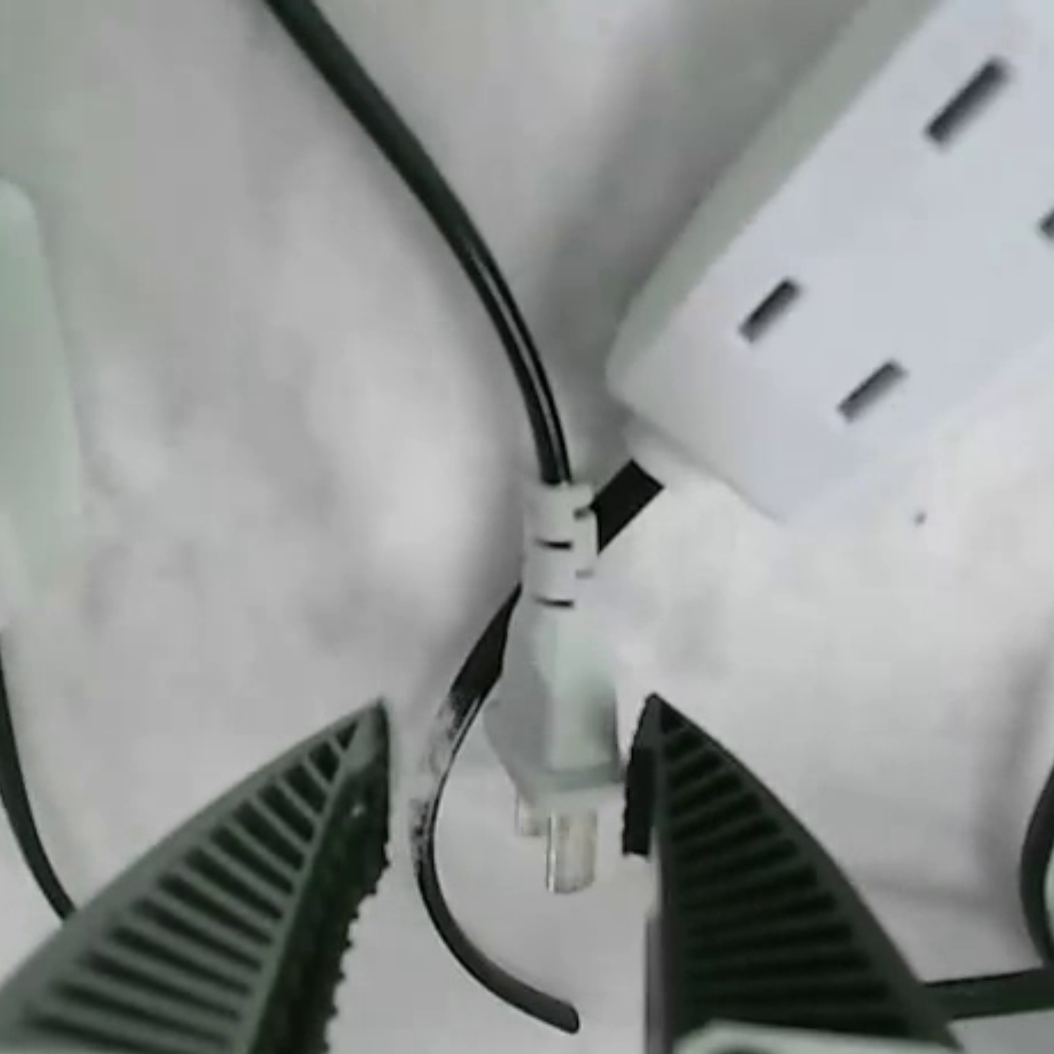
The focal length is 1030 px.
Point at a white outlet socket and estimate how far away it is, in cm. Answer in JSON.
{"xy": [912, 256], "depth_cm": 9.8}
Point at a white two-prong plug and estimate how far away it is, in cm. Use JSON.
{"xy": [556, 703], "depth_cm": 13.2}
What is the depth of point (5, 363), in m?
0.13
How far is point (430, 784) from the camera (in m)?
0.17
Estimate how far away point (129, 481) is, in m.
0.15
